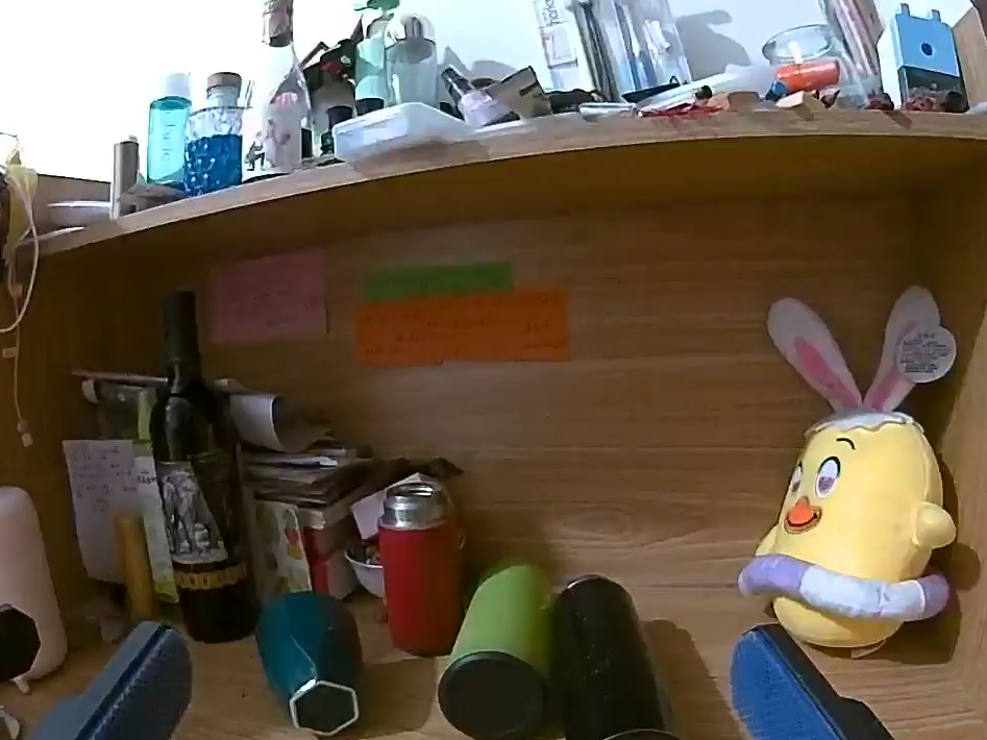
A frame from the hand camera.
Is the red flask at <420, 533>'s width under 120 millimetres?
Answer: yes
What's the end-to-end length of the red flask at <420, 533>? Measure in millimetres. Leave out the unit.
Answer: 140
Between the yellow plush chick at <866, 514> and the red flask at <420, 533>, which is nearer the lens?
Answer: yellow plush chick
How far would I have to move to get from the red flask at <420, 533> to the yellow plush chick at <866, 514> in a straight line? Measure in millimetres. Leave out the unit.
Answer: 317
